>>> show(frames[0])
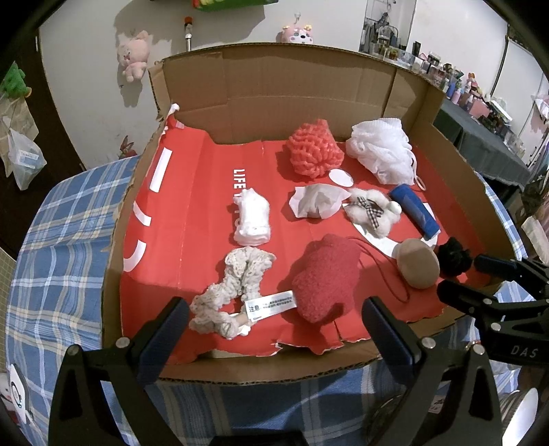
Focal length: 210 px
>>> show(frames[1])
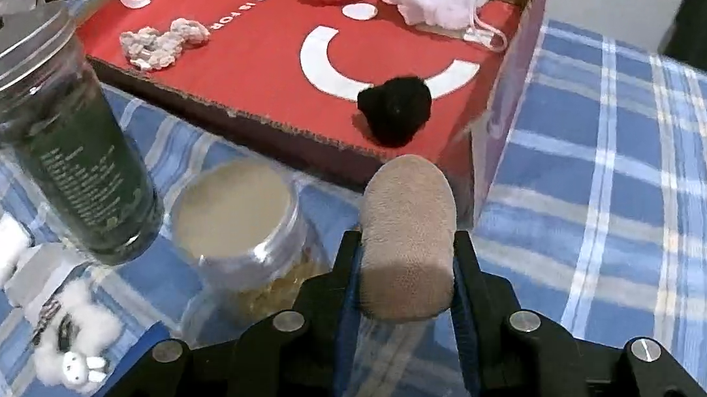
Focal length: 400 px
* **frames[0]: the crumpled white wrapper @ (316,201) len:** 5.0 centimetres
